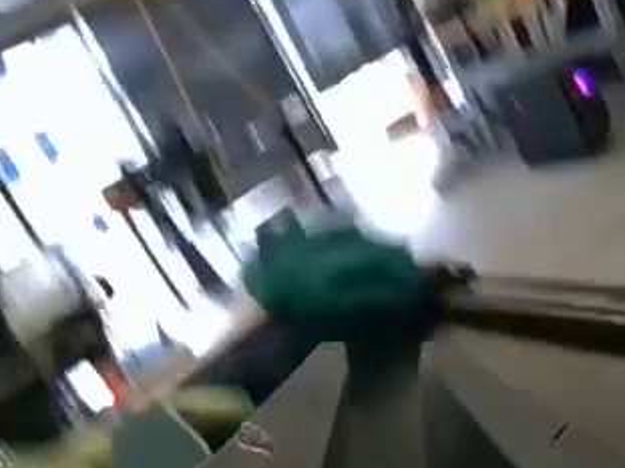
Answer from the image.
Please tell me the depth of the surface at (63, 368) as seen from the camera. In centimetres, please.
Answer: 55.3 centimetres.
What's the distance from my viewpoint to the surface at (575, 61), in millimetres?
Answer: 3505 millimetres.
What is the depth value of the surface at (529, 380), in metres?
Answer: 0.467 metres.
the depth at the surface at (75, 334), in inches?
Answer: 22.1 inches.
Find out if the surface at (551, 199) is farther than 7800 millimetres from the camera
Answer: No.
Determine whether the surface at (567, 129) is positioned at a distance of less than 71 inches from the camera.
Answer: No.
